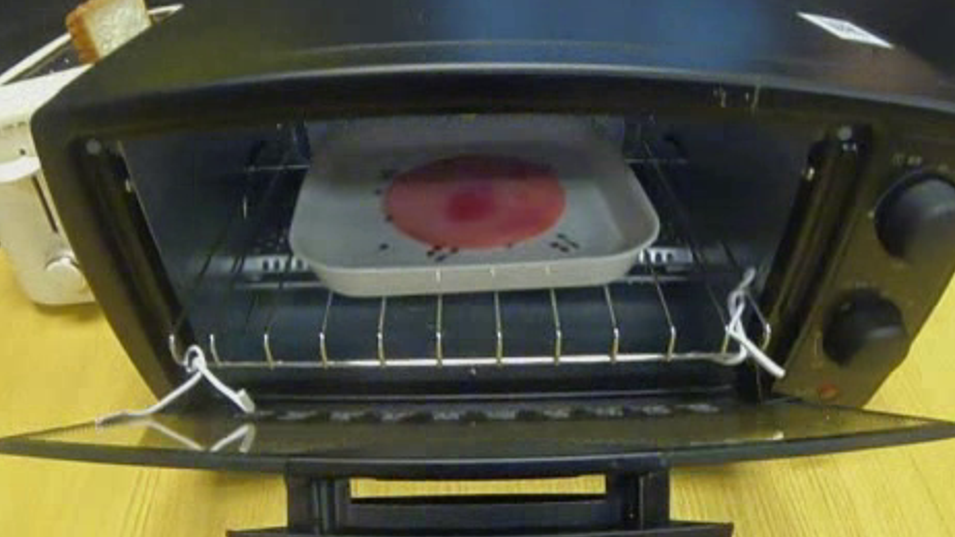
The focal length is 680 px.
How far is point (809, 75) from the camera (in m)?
0.151
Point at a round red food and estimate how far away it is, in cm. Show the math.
Position in the image: (472, 201)
Endpoints: (385, 202), (565, 202)
Apparent span = 565 - 385 = 180 px
Physical span ≈ 7.9 cm
Depth = focal length · physical span / apparent span = 680 · 7.9 / 180 = 29.8 cm
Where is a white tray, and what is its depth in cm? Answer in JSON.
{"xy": [371, 263], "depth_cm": 25.1}
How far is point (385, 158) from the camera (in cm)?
32.1
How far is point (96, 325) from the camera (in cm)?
34.9
